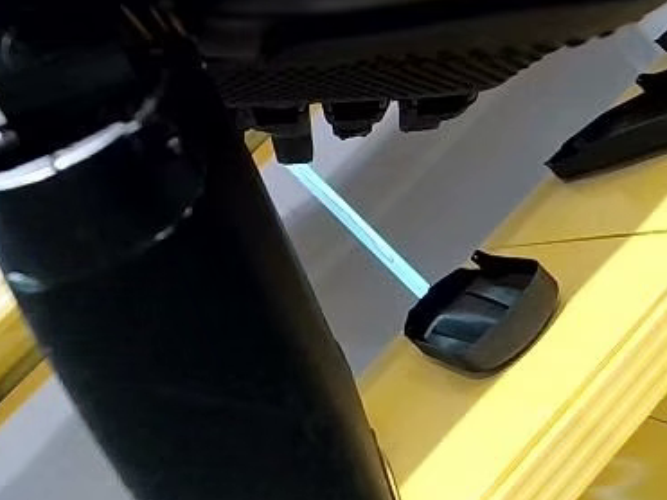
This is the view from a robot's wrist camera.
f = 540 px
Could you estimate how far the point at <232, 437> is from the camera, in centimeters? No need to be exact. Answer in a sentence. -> The distance from the camera to the point at <232, 437> is 7 cm.
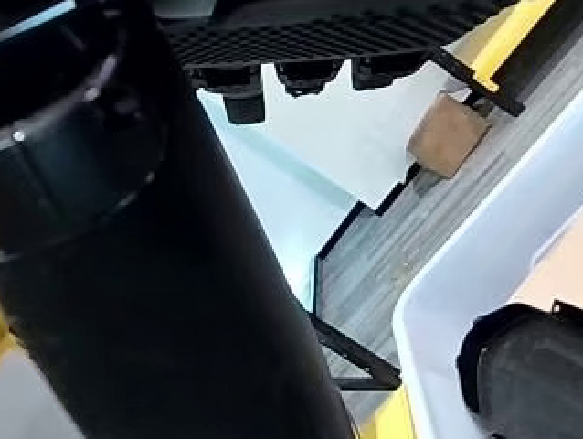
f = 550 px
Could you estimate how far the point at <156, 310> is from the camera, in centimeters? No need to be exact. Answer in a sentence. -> The distance from the camera to the point at <156, 310> is 6 cm.
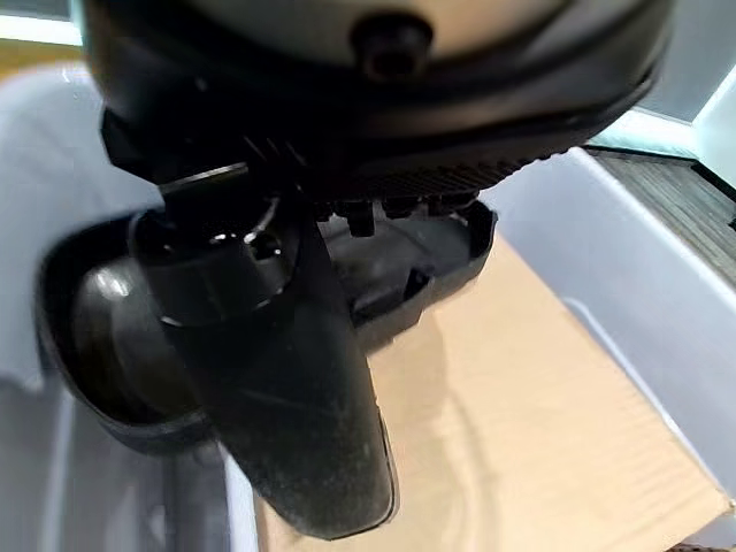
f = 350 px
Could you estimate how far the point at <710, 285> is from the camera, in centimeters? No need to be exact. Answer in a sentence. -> The distance from the camera to the point at <710, 285> is 21 cm.
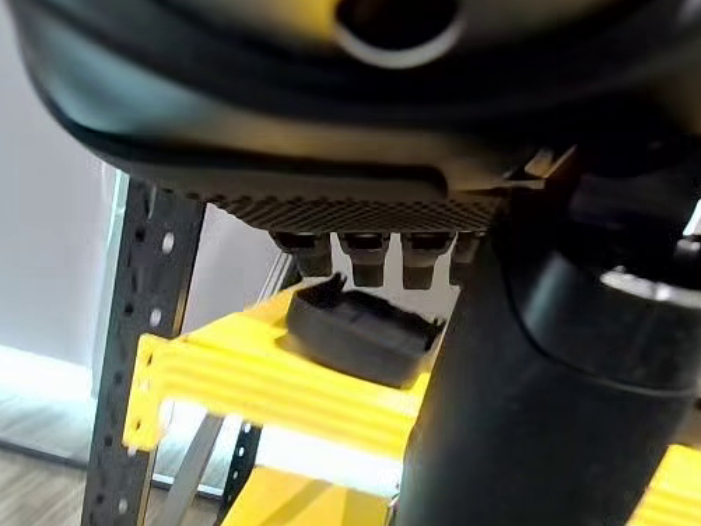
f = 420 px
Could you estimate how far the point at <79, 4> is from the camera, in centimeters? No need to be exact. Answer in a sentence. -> The distance from the camera to the point at <79, 4> is 5 cm.
